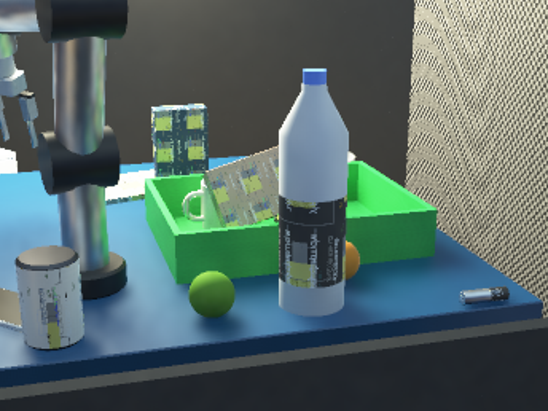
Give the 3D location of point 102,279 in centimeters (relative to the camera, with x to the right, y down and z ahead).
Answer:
(-23.2, 10.1, 113.6)

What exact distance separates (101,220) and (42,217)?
379mm

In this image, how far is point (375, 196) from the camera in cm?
147.8

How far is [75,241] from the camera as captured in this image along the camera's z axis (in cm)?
113.4

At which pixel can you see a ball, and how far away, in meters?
(212, 295), 1.055 meters

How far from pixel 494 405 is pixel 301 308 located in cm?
32.3

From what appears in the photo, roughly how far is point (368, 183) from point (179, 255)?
453mm

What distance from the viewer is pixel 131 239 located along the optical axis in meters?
1.37

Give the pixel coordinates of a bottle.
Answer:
[313, 201]

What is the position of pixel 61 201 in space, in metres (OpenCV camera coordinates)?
(-0.286, -0.005, 1.126)

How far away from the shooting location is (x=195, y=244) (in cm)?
118.3

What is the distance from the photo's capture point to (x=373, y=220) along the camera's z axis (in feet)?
4.11

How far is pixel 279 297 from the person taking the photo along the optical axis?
3.677 feet

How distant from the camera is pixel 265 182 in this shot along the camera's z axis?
1259 millimetres

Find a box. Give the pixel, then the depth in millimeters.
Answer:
(180, 139), 1498 millimeters

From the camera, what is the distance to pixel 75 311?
100.2cm
